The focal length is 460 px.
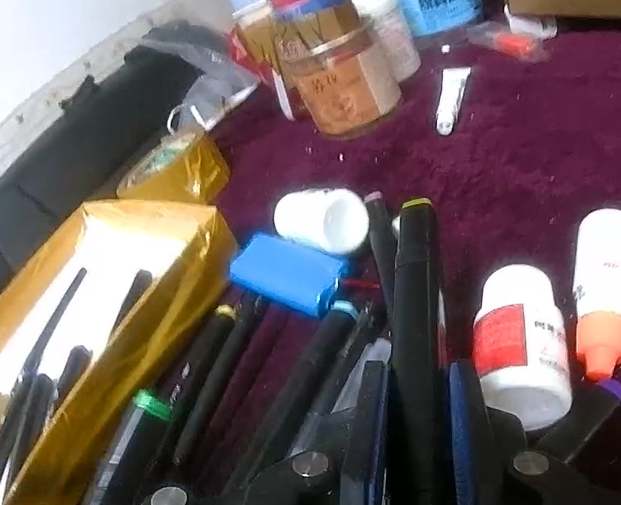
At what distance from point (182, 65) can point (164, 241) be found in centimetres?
118.5

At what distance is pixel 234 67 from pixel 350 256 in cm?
114.7

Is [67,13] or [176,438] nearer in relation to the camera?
[176,438]

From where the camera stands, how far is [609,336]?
0.431ft

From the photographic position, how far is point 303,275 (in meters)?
0.24

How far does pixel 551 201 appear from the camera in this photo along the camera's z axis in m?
0.22

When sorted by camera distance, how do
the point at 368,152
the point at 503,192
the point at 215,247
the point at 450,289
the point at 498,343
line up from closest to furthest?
the point at 498,343
the point at 450,289
the point at 503,192
the point at 215,247
the point at 368,152

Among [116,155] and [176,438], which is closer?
[176,438]

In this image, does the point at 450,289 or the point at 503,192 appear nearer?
the point at 450,289

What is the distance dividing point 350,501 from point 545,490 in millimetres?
34

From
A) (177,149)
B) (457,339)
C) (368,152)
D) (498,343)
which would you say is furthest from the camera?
(177,149)

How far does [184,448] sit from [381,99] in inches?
11.67

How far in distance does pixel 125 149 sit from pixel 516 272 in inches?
51.91

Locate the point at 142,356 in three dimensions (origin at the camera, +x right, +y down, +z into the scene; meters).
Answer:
(-0.098, 0.058, 0.248)

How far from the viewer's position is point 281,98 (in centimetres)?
45.0

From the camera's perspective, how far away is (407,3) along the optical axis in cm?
41.5

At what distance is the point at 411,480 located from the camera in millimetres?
97

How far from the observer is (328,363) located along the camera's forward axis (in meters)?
0.20

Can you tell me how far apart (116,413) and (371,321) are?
0.15 metres

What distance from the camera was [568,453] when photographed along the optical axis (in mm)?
117

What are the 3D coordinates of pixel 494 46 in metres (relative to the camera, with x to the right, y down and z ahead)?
(0.171, -0.204, 0.394)

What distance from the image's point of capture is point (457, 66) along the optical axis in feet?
1.30

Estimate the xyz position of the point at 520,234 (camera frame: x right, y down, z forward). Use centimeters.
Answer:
(10.3, -0.9, 21.2)
